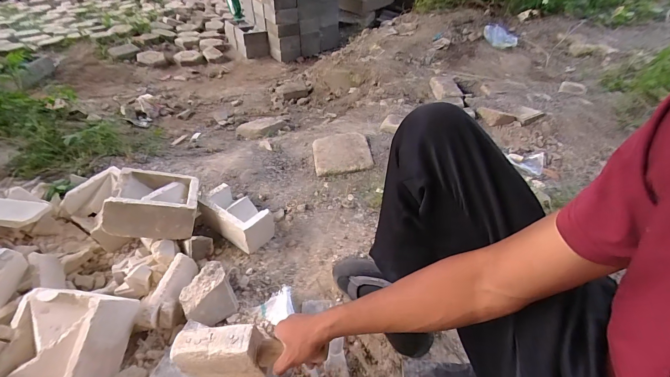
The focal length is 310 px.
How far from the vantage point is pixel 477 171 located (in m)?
0.419

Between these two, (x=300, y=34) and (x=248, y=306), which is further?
(x=300, y=34)

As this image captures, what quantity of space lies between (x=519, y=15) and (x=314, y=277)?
252.4 centimetres

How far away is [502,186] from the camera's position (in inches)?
16.29

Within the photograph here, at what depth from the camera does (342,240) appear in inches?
34.98

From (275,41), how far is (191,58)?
65.5 centimetres

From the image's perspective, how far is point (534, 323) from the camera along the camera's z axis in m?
0.371

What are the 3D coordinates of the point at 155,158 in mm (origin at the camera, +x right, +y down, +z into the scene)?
(-691, -115, 1200)

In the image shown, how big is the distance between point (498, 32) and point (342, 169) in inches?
72.36

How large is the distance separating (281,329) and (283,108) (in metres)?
1.600

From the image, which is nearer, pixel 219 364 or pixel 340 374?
pixel 219 364

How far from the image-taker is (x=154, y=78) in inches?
87.94

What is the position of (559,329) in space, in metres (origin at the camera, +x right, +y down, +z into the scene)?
(0.254, 0.159, 0.353)

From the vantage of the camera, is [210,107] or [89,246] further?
[210,107]

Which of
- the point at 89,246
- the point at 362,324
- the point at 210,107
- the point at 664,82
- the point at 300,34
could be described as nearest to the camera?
the point at 362,324

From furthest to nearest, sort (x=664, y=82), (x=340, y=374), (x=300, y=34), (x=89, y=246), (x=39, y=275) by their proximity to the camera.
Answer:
(x=300, y=34)
(x=664, y=82)
(x=89, y=246)
(x=39, y=275)
(x=340, y=374)

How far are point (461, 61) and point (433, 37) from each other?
1.195 ft

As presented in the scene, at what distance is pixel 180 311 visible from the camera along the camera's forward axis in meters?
0.702

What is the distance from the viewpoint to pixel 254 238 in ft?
2.796

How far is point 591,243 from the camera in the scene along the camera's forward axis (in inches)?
11.04

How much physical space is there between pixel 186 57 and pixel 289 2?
933mm

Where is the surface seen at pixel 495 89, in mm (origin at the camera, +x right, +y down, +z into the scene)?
(786, -485, 1523)

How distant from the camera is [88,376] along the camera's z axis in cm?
57.6
